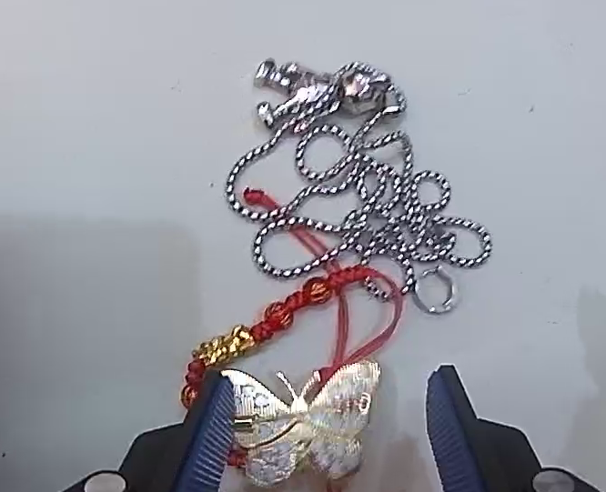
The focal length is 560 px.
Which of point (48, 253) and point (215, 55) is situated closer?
point (48, 253)

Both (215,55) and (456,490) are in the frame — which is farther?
(215,55)

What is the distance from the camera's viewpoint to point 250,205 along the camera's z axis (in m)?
0.150

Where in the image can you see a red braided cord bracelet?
(277, 317)

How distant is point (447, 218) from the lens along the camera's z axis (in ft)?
0.523

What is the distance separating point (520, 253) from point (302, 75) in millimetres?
85

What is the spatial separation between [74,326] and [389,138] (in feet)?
0.330

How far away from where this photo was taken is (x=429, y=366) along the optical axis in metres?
0.147

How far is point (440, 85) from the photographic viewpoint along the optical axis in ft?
0.562

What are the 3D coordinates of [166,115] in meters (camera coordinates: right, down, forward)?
(-0.039, -0.037, 0.152)

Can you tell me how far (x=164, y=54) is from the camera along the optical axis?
157mm

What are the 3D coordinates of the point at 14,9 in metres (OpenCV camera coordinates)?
(-0.094, -0.075, 0.152)

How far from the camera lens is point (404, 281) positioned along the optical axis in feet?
0.499

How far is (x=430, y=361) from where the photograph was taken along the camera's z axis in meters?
0.147

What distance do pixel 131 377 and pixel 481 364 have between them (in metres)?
0.094

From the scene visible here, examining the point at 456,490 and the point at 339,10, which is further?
the point at 339,10

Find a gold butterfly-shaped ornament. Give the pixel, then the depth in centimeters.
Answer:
[309, 419], 13.7 centimeters

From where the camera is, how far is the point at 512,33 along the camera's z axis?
183 millimetres

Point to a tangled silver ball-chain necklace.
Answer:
(351,196)

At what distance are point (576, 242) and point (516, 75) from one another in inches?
2.41
